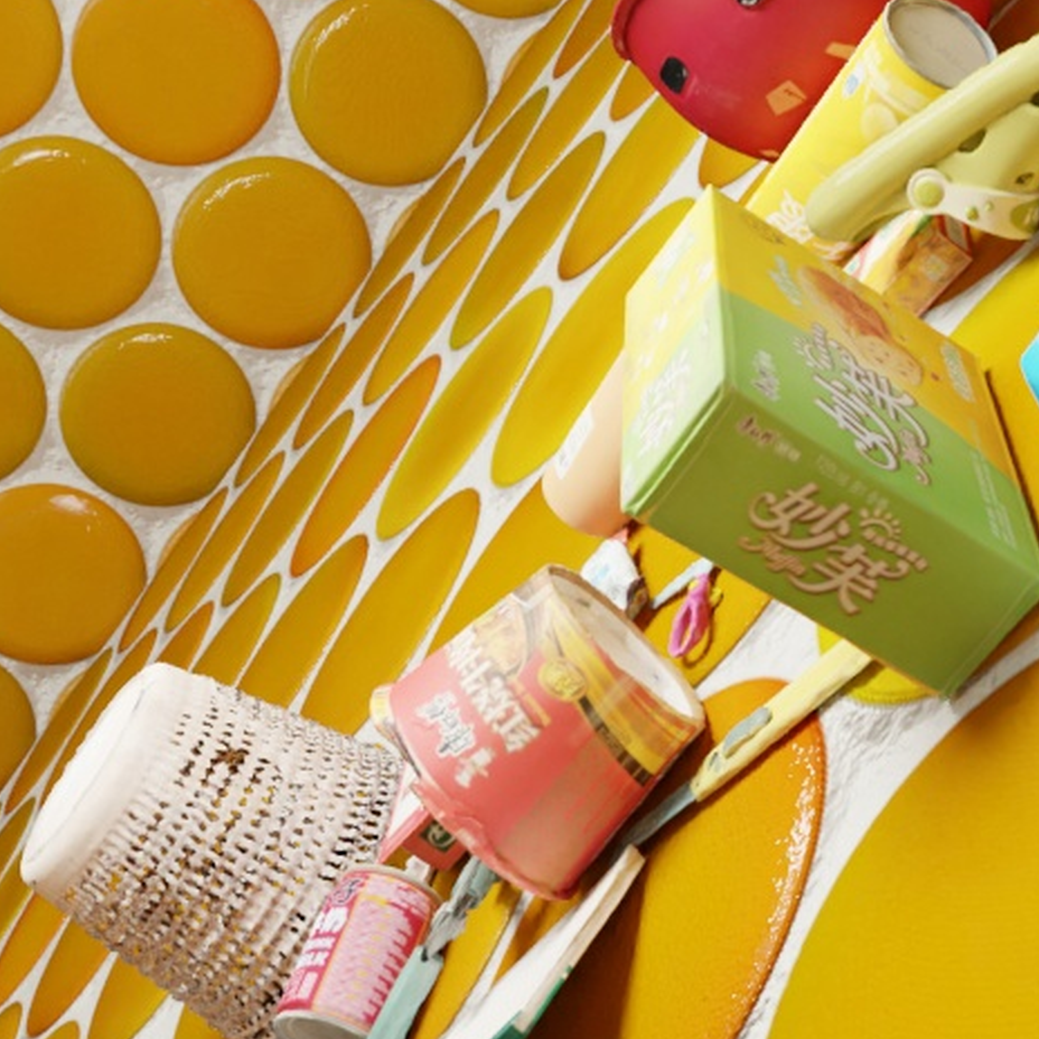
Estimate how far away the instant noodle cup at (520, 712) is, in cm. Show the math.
Opposite edges: (635, 625), (441, 825)
True size across the view: about 13.3 cm
Size in pixels = sqrt((635 - 441)^2 + (825 - 625)^2) = 279 px
Focal length: about 2050 px
Depth = focal length * true size / size in pixels = 2050 * 13.3 / 279 = 97.7 cm
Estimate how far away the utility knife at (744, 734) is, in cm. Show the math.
Opposite edges: (614, 848), (862, 649)
True size across the view: about 14.2 cm
Size in pixels = sqrt((862 - 614)^2 + (848 - 649)^2) = 318 px
Depth = focal length * true size / size in pixels = 2050 * 14.2 / 318 = 91.5 cm
